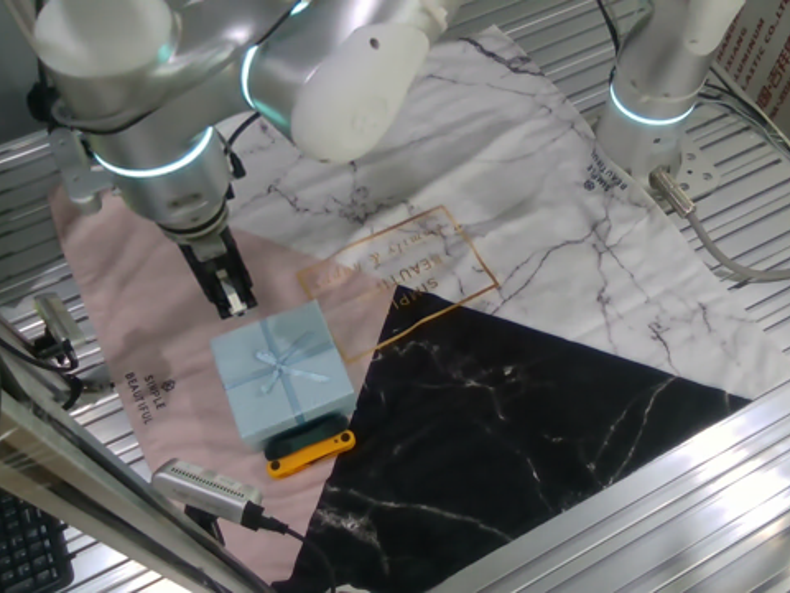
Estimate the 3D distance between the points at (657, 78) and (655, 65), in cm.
2.1
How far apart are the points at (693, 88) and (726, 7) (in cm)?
14.8
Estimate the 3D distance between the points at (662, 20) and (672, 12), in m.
0.025
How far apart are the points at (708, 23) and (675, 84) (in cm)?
11.5
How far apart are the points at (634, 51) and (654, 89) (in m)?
0.058
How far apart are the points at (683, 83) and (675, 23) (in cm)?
10.3
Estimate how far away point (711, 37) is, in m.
0.947
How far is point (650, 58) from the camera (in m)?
0.994
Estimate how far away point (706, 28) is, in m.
0.919
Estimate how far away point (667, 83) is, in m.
1.014
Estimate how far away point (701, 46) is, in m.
0.958
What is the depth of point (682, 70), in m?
0.992
